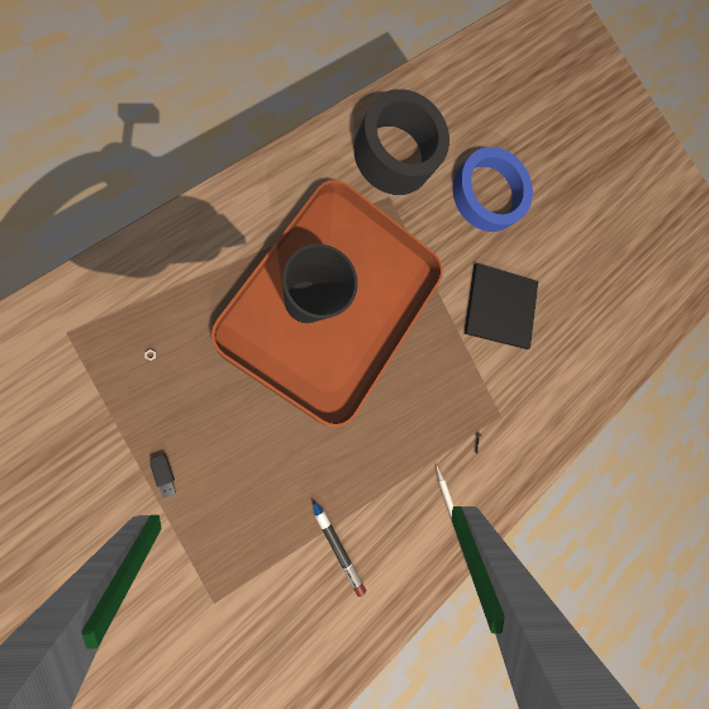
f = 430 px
[request] Which one is closer up, pixel x=12, y=624 or the tile at x=501, y=307?
1. the tile at x=501, y=307
2. pixel x=12, y=624
[reply] 2. pixel x=12, y=624
[request] Which one is closer up, the tray at x=345, y=342 or the plug at x=162, y=475?
1. the tray
2. the plug
[reply] 2. the plug
[request] Which one is closer up, pixel x=385, y=413 or pixel x=557, y=334?
1. pixel x=557, y=334
2. pixel x=385, y=413
[reply] 2. pixel x=385, y=413
[request] Which one is closer up, the marker at x=338, y=550 or pixel x=136, y=8?
1. pixel x=136, y=8
2. the marker at x=338, y=550
[reply] 2. the marker at x=338, y=550
[request] Which one is closer up, pixel x=9, y=565 or pixel x=445, y=162?
1. pixel x=445, y=162
2. pixel x=9, y=565
[reply] 2. pixel x=9, y=565
